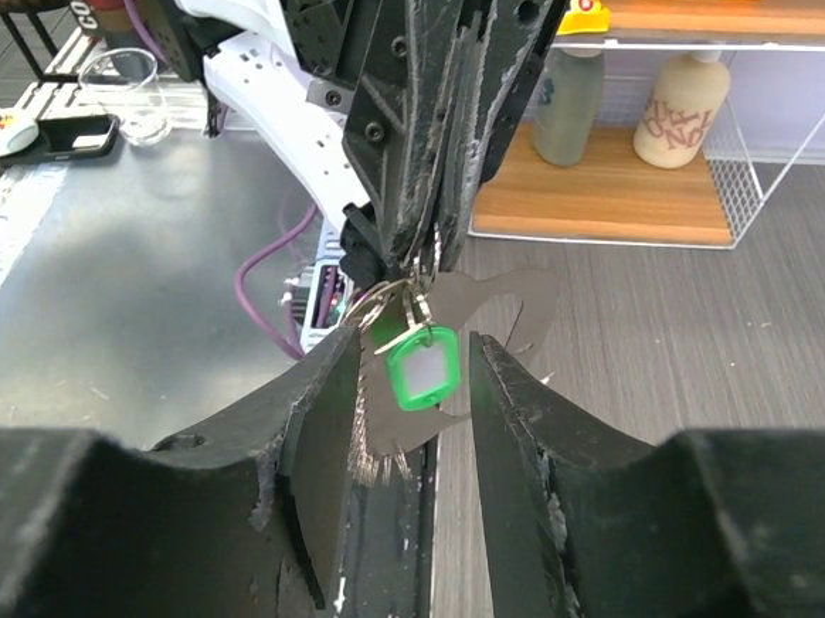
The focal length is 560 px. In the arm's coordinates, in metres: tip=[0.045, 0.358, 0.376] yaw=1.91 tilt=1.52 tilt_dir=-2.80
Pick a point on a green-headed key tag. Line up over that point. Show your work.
Green-headed key tag: pixel (420, 367)
Going straight down, the gripper lands at: (416, 575)
Error right in the image ≈ 0.002 m
Error up in the image ≈ 0.006 m
Image right, in the arm's axes = (cos(yaw), sin(yaw)) = (cos(1.91), sin(1.91)) = (-0.333, 0.943)
Image up, in the arm's axes = (-sin(yaw), cos(yaw)) = (-0.943, -0.333)
Move = error right × image right + error up × image up = 0.002 × (-0.333, 0.943) + 0.006 × (-0.943, -0.333) = (-0.006, 0.000) m
Goal = tip + move = (0.045, 0.358) + (-0.006, 0.000) = (0.039, 0.358) m
Length of the move = √((-0.006)² + 0.000²) = 0.006 m
Lined up already (within 0.02 m)? 0.006 < 0.02, so yes
